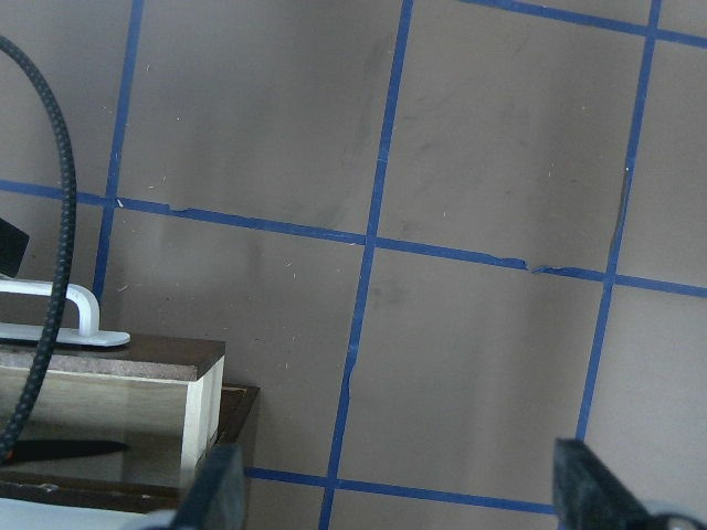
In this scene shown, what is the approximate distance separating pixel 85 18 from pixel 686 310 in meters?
0.638

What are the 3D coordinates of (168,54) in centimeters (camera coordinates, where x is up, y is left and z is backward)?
(19.5, 17.1, -46.9)

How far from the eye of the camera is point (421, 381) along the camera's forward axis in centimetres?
50.1

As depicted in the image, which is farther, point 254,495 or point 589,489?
point 254,495

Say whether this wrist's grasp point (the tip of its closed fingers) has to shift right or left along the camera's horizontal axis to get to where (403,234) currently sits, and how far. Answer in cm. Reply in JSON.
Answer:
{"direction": "right", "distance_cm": 3.4}

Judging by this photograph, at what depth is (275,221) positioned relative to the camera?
0.484 metres

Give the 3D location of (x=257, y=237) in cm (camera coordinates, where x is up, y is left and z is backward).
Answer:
(2.7, 9.1, -48.4)

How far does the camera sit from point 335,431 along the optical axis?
0.500m

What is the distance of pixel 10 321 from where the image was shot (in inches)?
18.76

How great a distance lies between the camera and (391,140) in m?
0.485

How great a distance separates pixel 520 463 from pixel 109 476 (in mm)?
374

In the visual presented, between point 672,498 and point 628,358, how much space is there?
15.7 cm

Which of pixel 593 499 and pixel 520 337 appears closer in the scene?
pixel 593 499

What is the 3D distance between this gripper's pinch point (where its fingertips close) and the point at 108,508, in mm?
227

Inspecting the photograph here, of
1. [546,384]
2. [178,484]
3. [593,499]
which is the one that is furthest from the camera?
[546,384]

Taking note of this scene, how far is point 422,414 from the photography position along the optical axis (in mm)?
503

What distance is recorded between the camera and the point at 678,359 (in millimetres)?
513

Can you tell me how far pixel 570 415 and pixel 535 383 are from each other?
0.163 feet

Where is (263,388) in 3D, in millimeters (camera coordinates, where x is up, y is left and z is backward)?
(-117, 88, -494)

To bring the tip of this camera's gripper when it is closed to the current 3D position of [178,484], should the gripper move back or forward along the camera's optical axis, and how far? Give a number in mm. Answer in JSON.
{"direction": "forward", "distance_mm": 195}

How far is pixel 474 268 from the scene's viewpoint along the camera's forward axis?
0.497 m

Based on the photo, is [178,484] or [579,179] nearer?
[178,484]

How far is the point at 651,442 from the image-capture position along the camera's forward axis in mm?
517

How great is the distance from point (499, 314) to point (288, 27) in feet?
1.105

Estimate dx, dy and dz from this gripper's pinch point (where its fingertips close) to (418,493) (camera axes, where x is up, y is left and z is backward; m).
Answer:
(-0.167, -0.050, -0.348)

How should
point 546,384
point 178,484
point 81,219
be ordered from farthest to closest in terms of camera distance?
point 546,384 > point 81,219 > point 178,484

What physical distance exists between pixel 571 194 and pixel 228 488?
457mm
